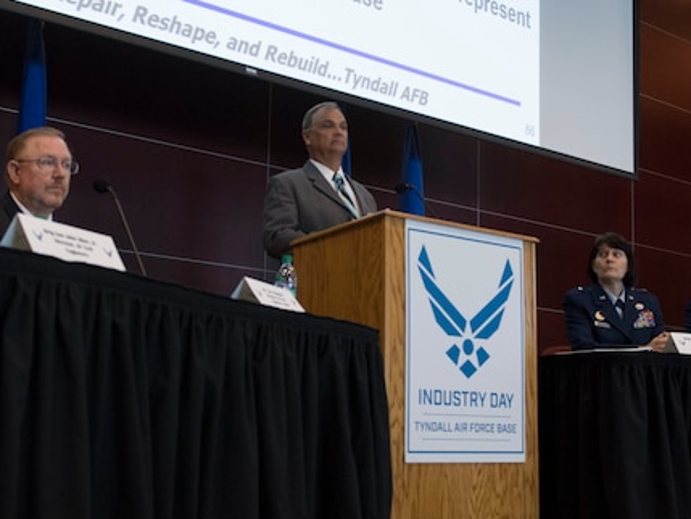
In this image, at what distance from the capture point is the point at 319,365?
215 centimetres

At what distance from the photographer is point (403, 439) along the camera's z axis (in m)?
2.56

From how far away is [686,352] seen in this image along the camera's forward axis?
10.0ft

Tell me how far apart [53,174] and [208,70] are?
1.69 meters

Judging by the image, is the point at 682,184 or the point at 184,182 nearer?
the point at 184,182

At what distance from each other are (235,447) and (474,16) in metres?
2.75

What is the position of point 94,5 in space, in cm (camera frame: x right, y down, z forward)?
(-74, -74, 311)

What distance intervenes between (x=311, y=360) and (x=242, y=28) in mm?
1658

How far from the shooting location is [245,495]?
1.83 meters

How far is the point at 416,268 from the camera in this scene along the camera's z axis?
2.66m

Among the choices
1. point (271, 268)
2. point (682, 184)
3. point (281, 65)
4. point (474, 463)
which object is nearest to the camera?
point (474, 463)

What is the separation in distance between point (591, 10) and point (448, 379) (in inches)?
108

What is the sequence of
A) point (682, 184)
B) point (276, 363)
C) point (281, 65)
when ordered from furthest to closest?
point (682, 184) > point (281, 65) > point (276, 363)

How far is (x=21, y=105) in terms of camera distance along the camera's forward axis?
3384 millimetres

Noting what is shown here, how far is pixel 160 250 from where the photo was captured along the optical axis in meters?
3.99

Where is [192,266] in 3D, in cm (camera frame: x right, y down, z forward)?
(-59, 3, 406)

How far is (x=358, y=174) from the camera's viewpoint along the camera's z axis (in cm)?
471

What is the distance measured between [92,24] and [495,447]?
1.66 metres

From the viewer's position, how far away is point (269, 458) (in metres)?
1.92

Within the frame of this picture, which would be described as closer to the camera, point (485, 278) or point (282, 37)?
point (485, 278)

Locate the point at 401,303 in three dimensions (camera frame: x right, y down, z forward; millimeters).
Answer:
(139, 110, 2615)

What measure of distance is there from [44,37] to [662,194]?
387 cm
